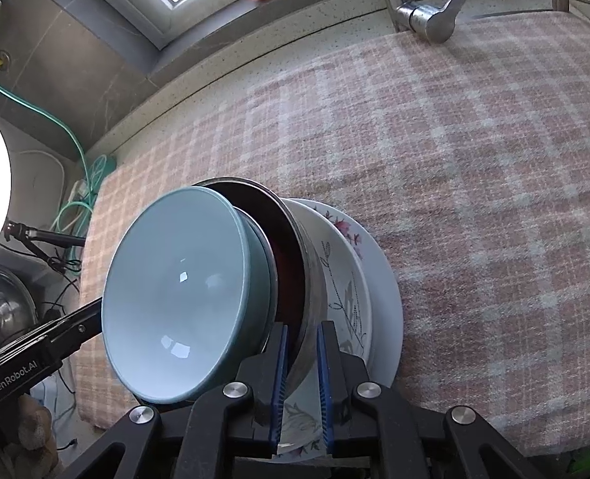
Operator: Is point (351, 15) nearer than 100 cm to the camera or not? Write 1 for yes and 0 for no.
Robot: 1
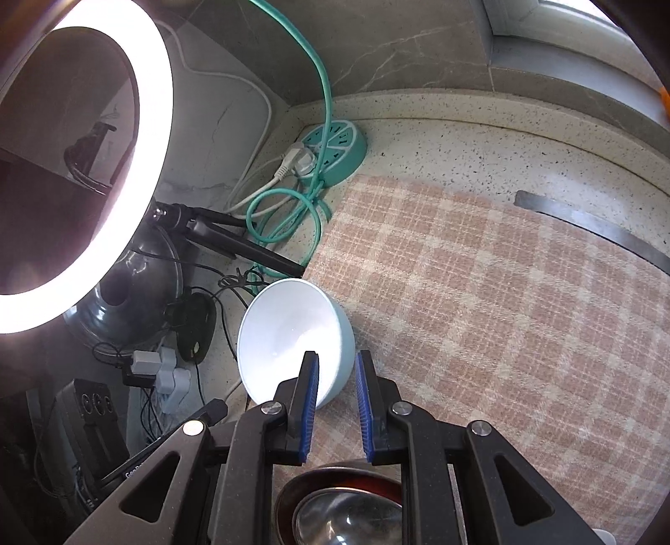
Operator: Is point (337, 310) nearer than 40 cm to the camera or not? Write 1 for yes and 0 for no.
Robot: 1
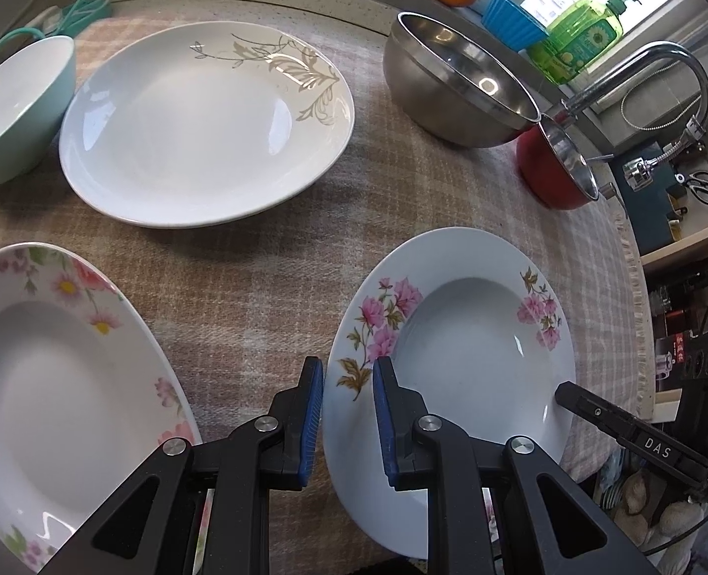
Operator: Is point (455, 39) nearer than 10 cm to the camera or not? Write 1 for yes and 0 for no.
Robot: 0
